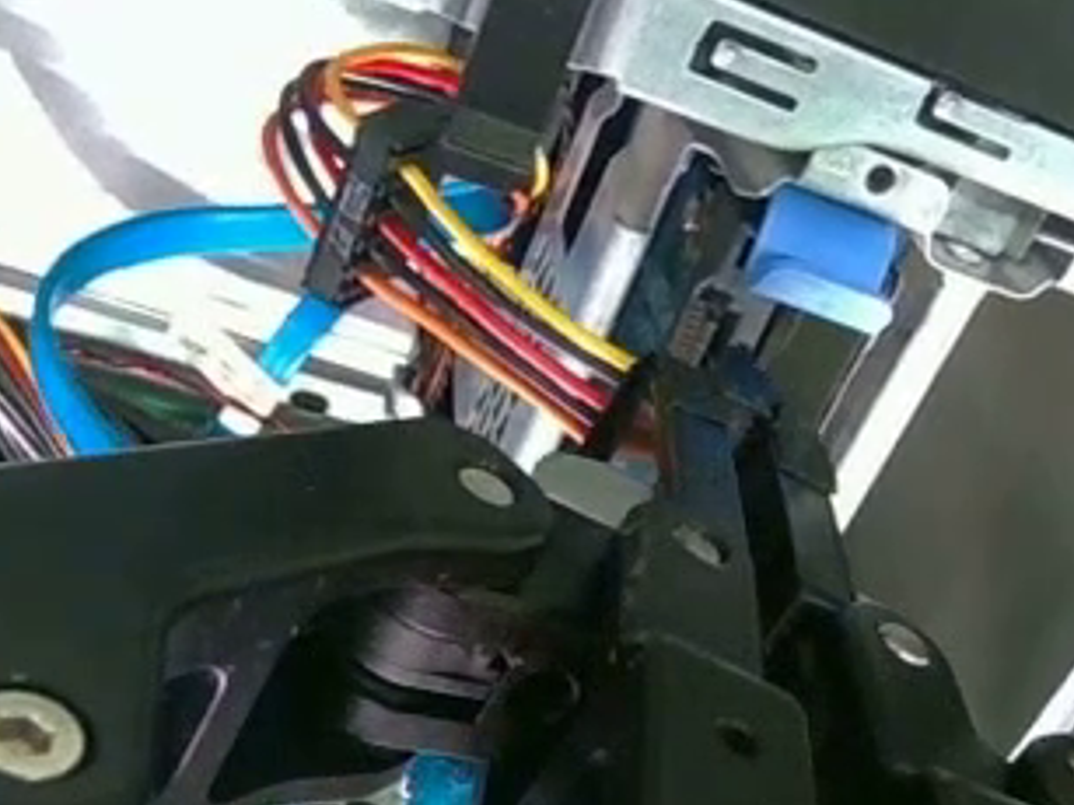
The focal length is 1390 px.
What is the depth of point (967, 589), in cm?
25.5
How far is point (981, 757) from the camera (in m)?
0.116
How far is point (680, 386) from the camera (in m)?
0.153
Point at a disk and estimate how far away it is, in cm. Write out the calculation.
Location: (820, 264)
Edge pixels: (756, 234), (892, 280)
Size in pixels = sqrt((892 - 756)**2 + (280 - 234)**2) = 144 px
True size ~ 1.7 cm
Distance from the camera = focal length * true size / size in pixels = 1390 * 1.7 / 144 = 16.4 cm
